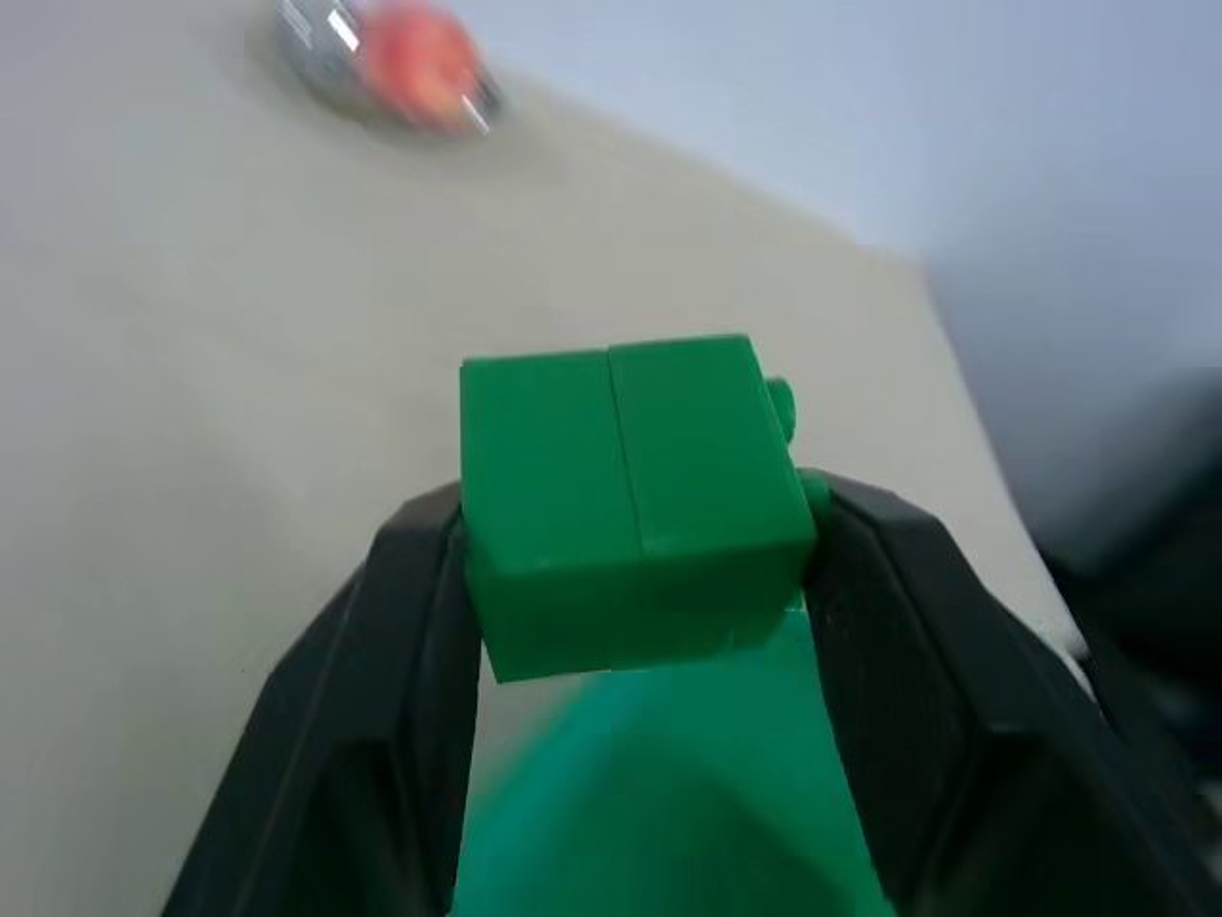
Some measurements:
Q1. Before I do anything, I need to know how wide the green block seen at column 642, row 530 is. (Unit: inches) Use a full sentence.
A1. The green block seen at column 642, row 530 measures 1.5 in across.

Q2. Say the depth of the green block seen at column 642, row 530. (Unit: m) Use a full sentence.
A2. The green block seen at column 642, row 530 lies at roughly 0.084 m from the camera.

